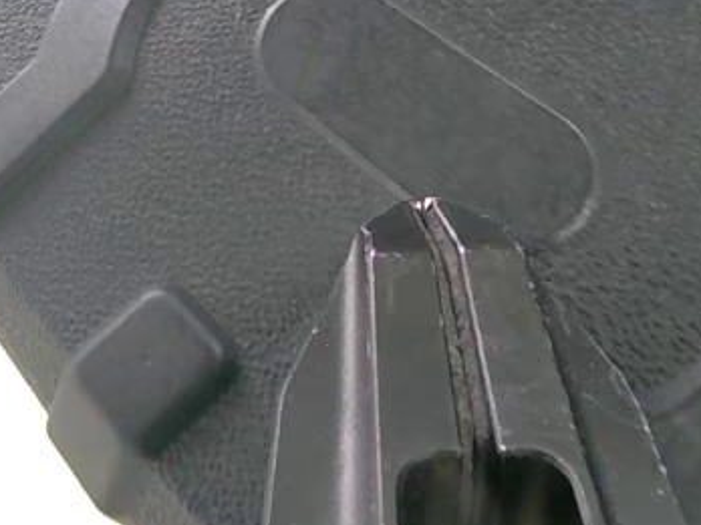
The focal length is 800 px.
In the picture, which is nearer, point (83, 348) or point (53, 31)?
point (83, 348)

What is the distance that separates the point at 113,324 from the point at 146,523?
1.15 inches

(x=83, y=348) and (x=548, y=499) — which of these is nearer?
(x=548, y=499)

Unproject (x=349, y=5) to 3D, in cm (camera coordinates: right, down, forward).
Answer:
(0.0, -4.5, 13.5)

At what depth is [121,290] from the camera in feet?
0.42

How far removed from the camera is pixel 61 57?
145 millimetres

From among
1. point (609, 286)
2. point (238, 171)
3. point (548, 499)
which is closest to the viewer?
point (548, 499)

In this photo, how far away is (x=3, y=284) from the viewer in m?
0.14

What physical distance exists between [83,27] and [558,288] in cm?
9.9

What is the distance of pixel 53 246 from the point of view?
0.440 ft

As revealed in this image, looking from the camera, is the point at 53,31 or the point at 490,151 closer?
the point at 490,151

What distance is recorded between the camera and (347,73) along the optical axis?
13.0 cm

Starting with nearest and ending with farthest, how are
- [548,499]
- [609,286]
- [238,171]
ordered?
[548,499]
[609,286]
[238,171]

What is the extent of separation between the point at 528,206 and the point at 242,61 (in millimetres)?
56

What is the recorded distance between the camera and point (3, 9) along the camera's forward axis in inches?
6.21

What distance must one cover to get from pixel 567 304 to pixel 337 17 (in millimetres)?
63

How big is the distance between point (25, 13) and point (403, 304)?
0.402 feet

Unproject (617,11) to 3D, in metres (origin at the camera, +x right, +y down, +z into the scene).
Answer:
(0.042, -0.040, 0.122)

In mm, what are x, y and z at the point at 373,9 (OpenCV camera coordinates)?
(4, -43, 133)

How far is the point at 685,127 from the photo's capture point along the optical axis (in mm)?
113

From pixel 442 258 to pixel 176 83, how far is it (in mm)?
77

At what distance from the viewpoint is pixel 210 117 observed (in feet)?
0.44

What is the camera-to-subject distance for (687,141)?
112 millimetres
